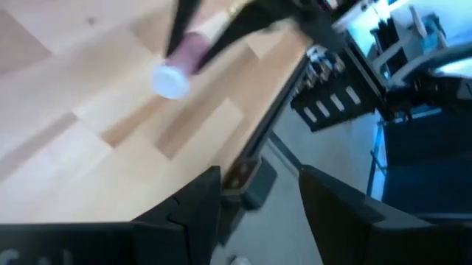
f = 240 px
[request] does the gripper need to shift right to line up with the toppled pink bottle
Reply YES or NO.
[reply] NO
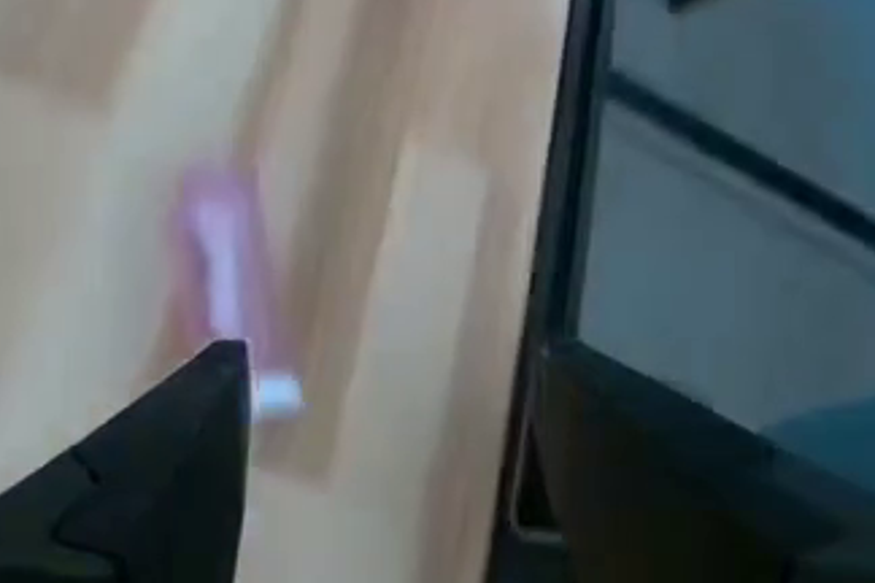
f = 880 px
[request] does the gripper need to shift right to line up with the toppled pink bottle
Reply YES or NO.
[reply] NO
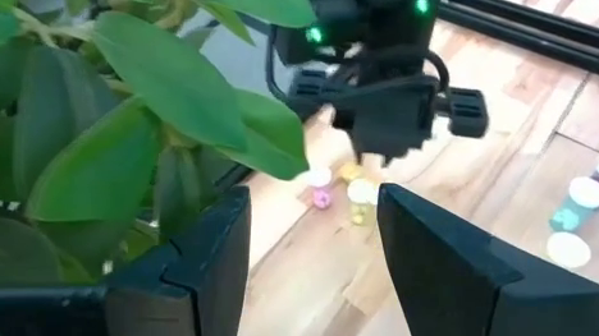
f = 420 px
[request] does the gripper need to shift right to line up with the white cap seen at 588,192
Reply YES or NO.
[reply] YES
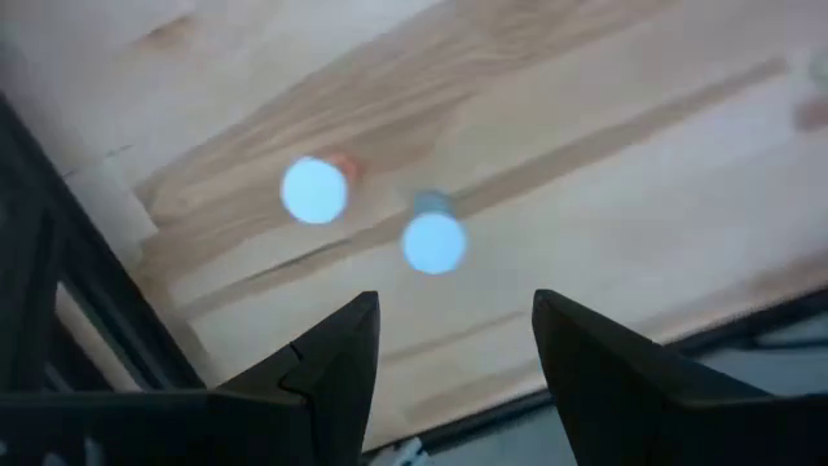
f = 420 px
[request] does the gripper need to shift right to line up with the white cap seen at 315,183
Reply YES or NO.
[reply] NO
